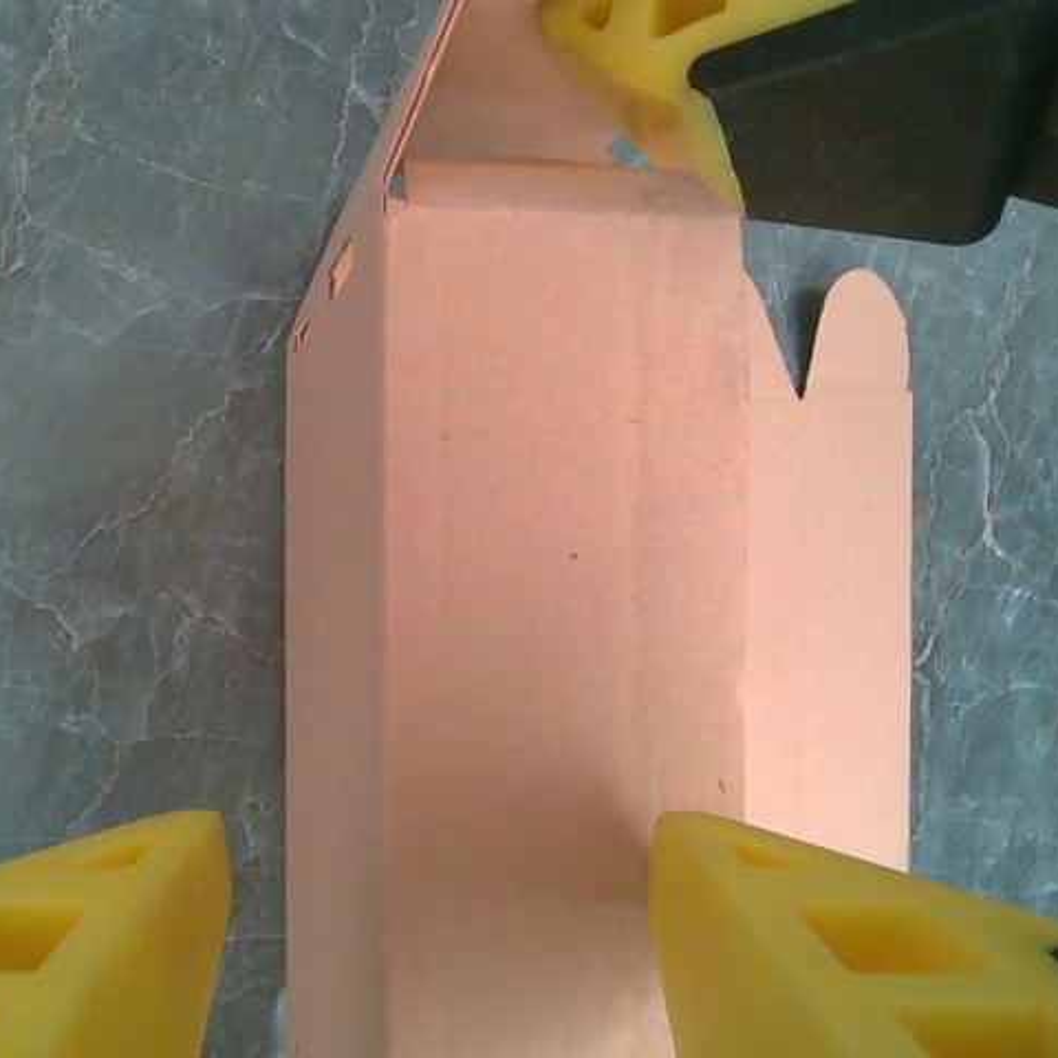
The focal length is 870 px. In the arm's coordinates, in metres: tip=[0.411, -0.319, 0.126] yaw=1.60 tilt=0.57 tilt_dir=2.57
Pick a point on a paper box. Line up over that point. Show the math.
Paper box: at (600, 571)
Going straight down, the gripper lands at: (436, 851)
Gap right in the image ≈ 0.019 m
Gap up in the image ≈ 0.029 m
Image right, in the arm's axes = (cos(yaw), sin(yaw)) = (cos(1.60), sin(1.60)) = (-0.029, 1.000)
Image up, in the arm's axes = (-sin(yaw), cos(yaw)) = (-1.000, -0.029)
Move = gap right × image right + gap up × image up = 0.019 × (-0.029, 1.000) + 0.029 × (-1.000, -0.029) = (-0.030, 0.018) m
New position = tip + move = (0.411, -0.319) + (-0.030, 0.018) = (0.381, -0.301) m
Length of the move = √((-0.030)² + 0.018²) = 0.035 m
Lined up before moving (within 0.02 m)? 0.035 ≥ 0.02, so no
